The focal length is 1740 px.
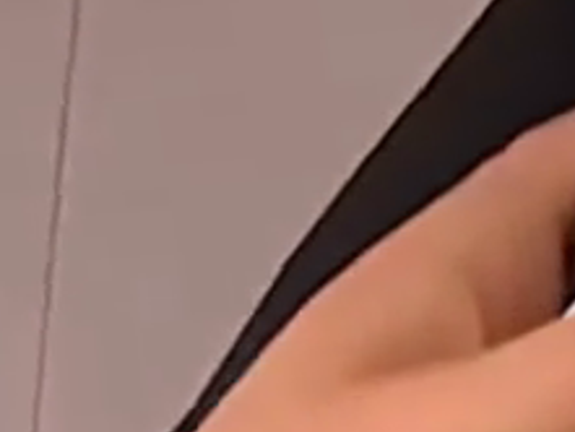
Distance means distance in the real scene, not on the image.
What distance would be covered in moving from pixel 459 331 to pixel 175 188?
2.491 feet

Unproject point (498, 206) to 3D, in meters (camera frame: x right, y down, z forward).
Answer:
(0.034, -0.001, 0.279)

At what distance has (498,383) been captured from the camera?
9.72 inches

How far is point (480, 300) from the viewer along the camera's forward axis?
0.27m

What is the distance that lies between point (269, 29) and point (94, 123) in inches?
4.56

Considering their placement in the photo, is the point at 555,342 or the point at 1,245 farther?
the point at 1,245

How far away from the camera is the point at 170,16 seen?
99.4 centimetres

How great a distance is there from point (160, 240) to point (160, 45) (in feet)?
0.37

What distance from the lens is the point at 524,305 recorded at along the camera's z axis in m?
0.28

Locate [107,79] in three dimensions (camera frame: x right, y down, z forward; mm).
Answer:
(-102, -78, 1000)

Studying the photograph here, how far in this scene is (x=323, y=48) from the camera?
98.8 cm

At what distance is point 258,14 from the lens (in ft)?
3.24

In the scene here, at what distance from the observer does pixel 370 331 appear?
0.27 meters

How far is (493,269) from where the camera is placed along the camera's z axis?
27.4 cm

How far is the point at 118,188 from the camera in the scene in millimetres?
1016

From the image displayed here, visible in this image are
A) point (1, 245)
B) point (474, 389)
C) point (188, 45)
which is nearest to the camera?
point (474, 389)

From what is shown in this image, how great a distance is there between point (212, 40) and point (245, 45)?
0.02 m

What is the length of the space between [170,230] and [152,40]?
0.11 m

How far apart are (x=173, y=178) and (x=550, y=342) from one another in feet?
2.56

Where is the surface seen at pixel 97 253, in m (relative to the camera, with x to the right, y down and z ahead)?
(-0.111, 0.022, 1.022)

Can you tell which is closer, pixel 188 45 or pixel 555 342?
pixel 555 342

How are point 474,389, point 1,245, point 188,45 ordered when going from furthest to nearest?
point 1,245 > point 188,45 > point 474,389

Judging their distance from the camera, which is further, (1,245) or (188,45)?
(1,245)
